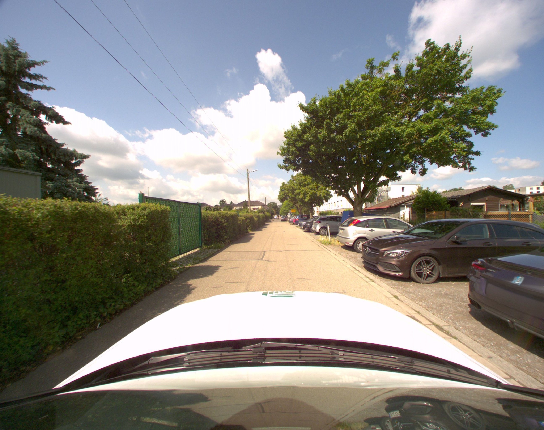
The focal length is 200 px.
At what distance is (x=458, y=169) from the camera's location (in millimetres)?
8744

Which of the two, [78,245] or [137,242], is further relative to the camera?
[137,242]

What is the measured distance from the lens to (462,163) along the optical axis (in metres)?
8.74

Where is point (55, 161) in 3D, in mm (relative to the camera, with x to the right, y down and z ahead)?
(-15537, -3618, 14342)

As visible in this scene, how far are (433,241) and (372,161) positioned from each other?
241 inches

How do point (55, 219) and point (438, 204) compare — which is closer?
point (55, 219)

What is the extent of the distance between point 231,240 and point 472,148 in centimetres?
1252

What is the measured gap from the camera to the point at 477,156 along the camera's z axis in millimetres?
8891

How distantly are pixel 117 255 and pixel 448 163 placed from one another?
37.1 ft

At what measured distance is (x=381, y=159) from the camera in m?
8.93

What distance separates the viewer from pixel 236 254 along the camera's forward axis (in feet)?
26.4

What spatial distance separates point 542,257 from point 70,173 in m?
21.5

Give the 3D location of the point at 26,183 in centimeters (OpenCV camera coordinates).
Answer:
(-640, -76, 522)

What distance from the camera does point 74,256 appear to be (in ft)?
8.98

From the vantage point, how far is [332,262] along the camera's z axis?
6.70 metres

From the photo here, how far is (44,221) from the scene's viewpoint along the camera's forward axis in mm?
2436

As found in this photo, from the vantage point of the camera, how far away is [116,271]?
3380 millimetres

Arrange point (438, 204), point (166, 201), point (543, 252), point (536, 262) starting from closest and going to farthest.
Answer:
point (536, 262) < point (543, 252) < point (166, 201) < point (438, 204)

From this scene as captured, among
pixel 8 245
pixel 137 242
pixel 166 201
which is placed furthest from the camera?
pixel 166 201

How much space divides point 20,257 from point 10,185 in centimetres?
477

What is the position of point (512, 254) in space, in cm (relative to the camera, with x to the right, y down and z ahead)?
(323, 55, 278)

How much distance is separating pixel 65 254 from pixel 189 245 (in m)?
5.94

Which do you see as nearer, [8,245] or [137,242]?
[8,245]
